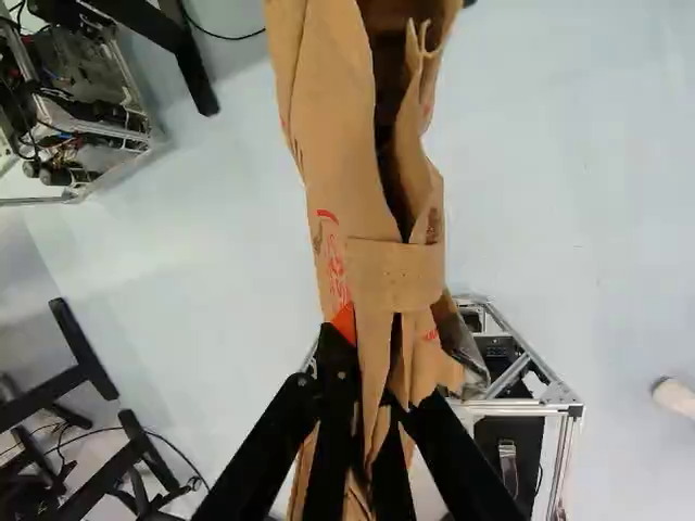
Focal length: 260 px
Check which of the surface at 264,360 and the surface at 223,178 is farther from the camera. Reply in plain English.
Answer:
Comparing how far the surface at 264,360 and the surface at 223,178 are from the camera, the farther is the surface at 264,360.
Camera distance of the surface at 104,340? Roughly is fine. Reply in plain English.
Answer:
Relative to the camera, the surface at 104,340 sits at a depth of 1301 mm.
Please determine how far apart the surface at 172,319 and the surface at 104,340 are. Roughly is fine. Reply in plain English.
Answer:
Straight-line distance, the surface at 172,319 to the surface at 104,340: 454 mm.
